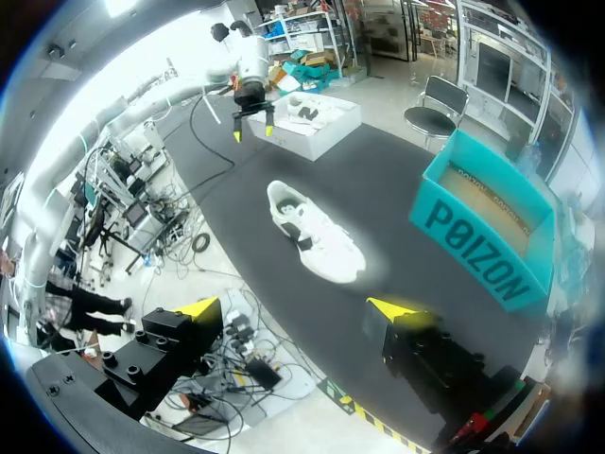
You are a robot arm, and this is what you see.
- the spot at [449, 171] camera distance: 478mm
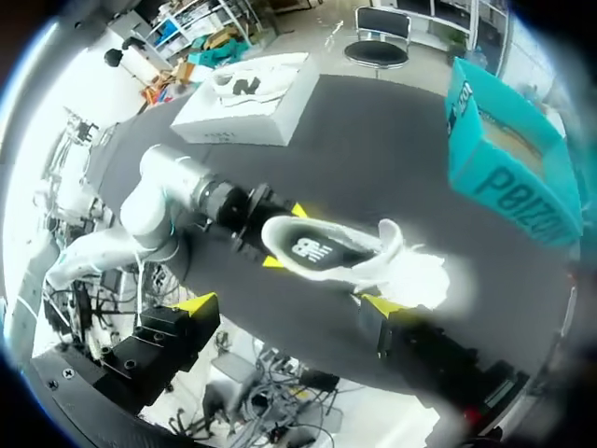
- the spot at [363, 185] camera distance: 346mm
